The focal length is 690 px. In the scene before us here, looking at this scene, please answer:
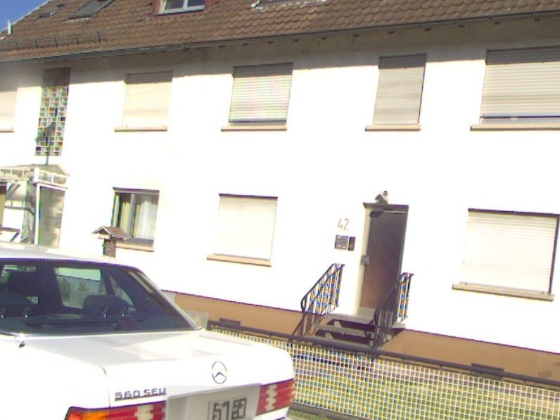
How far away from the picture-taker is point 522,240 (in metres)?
11.4

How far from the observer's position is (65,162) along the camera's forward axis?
18179 mm

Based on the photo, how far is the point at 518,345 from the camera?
36.4 feet

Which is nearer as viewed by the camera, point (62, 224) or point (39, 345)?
point (39, 345)

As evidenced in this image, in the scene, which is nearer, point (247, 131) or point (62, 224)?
point (247, 131)

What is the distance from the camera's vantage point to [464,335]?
458 inches

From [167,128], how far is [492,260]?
26.6 feet

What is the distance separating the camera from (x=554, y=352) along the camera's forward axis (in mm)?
10758

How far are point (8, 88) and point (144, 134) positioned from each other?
5646mm

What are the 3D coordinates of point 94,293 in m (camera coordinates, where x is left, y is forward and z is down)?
(1.07, 4.07, 0.47)

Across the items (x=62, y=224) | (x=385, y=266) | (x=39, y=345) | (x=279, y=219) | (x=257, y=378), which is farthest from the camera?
(x=62, y=224)

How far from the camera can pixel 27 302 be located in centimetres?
374

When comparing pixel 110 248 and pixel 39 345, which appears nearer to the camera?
pixel 39 345

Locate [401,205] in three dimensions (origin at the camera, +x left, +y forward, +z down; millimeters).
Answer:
(-2226, 12691, -80)

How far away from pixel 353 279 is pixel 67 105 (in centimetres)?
933

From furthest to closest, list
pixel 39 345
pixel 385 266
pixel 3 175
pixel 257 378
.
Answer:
1. pixel 3 175
2. pixel 385 266
3. pixel 257 378
4. pixel 39 345

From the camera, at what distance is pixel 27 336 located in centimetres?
354

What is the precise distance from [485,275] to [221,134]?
6.58m

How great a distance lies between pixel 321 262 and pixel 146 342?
9853mm

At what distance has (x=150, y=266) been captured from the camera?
16070mm

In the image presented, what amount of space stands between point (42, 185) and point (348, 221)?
325 inches

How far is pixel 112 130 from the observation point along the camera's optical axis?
1733 cm

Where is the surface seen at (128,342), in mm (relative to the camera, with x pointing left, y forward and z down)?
(806, 3691, 681)
